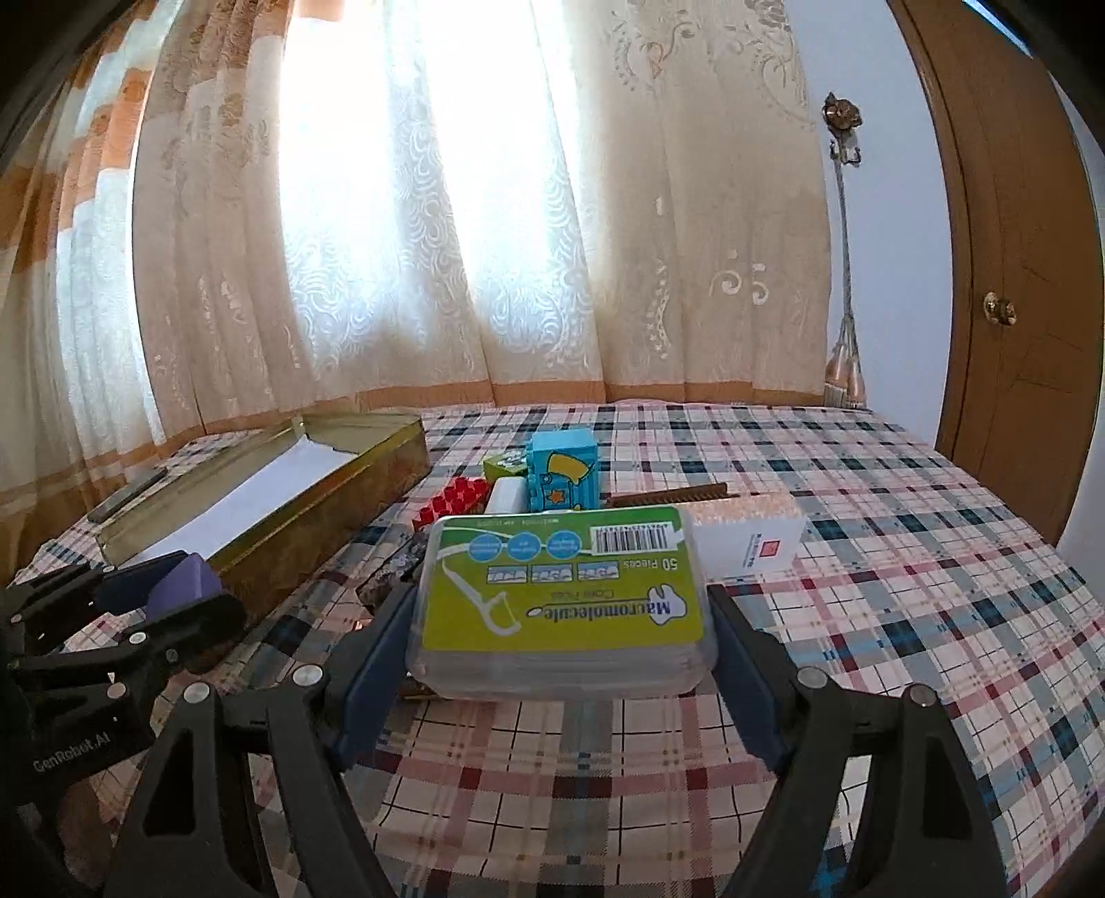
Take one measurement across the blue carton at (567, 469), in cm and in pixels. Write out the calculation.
Actual span: about 4.3 cm
Edge pixels: (527, 471), (598, 468)
Span in pixels = sqrt((598 - 527)^2 + (471 - 468)^2) = 71 px
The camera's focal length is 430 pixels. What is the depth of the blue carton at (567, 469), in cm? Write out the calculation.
Distance from the camera = focal length * actual span / span in pixels = 430 * 4.3 / 71 = 26.0 cm
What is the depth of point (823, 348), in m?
0.468
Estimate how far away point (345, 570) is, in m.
0.246
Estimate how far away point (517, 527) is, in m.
0.120
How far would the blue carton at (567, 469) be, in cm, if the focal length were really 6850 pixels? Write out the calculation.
Distance from the camera = focal length * actual span / span in pixels = 6850 * 4.3 / 71 = 414.9 cm
